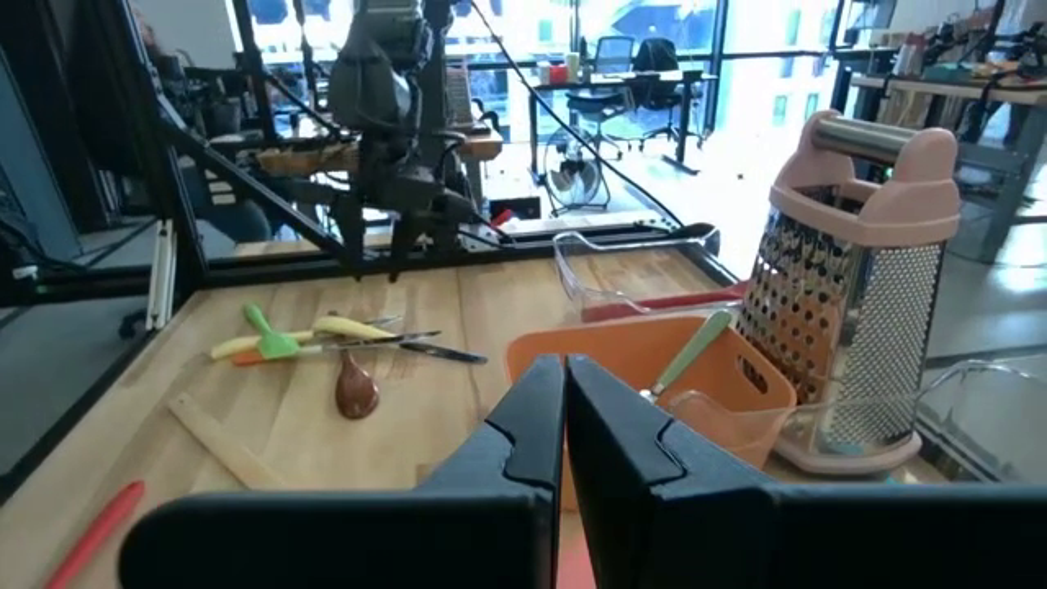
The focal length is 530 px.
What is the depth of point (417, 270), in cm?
79.3
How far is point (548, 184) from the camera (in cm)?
353.4
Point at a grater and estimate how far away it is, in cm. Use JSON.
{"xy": [838, 305], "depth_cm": 36.1}
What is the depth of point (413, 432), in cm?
47.2
